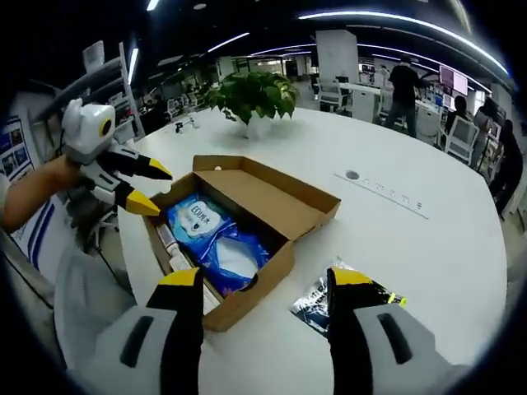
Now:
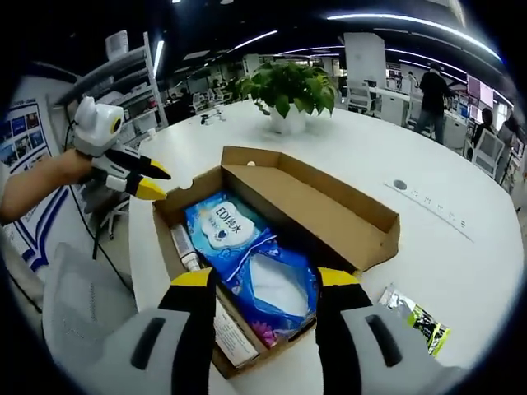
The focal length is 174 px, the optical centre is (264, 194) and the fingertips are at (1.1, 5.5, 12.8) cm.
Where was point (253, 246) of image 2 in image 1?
[219, 231]
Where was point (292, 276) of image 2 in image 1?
[247, 251]
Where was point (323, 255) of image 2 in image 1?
[267, 234]
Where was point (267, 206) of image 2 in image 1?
[228, 202]
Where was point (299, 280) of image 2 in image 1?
[252, 253]
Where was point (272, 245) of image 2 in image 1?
[233, 230]
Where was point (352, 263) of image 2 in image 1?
[287, 237]
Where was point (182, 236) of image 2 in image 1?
[166, 232]
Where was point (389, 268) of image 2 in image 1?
[330, 242]
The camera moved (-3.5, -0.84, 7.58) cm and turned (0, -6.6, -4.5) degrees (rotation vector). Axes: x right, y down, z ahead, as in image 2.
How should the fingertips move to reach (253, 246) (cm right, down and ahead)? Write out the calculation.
Match in image 1: (219, 231)
Lens distortion: small
Without the rotation = (219, 231) rotated by (0, 6.6, 4.5) degrees = (237, 227)
Shift in y = 227 - 246 = -19 px
Pixels from centre = 227 - 194 = 33 px
Depth = (focal length * move down - pixels from centre * move ahead) / shift = (174 * (-0.84) - 33 * 7.58) / (-19) = (-146.16 - 250.14) / (-19) = -396.3 / (-19) = 20.9 cm
Right of the camera ≈ -1.3 cm
Down from the camera ≈ 6.4 cm
From the fingertips = (right, down, depth) - fingertips = (-1.3, 6.4, 20.9) - (1.1, 5.5, 12.8) = (-2.4, 0.9, 8.1) cm
If I closed now, would that point be between the fingertips? no
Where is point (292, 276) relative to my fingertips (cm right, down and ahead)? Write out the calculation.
Match in image 1: (247, 251)
Lens distortion: too large to triangulate
Depth by eye ≈ 18.2 cm
Right of the camera ≈ 3.3 cm
Down from the camera ≈ 9.4 cm
From the fingertips = (right, down, depth) - fingertips = (3.3, 9.4, 18.2) - (1.1, 5.5, 12.8) = (2.2, 3.9, 5.4) cm
If I closed now, would that point be between the fingertips? no
